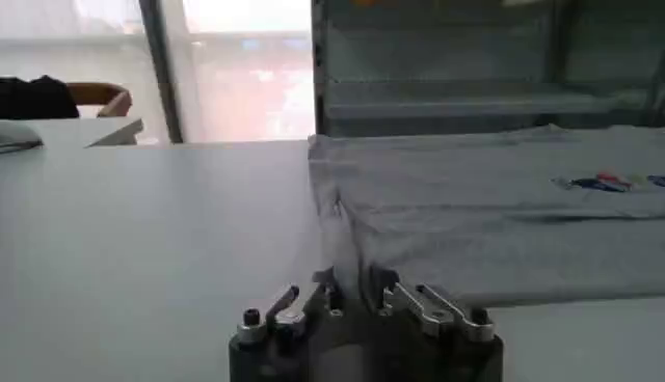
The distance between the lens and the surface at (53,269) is 244 mm.
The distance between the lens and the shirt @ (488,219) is 291 mm.
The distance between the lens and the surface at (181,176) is 394 mm.
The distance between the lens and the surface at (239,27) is 1441 mm.
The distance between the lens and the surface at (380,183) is 363 mm.
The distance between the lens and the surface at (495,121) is 1384 mm.
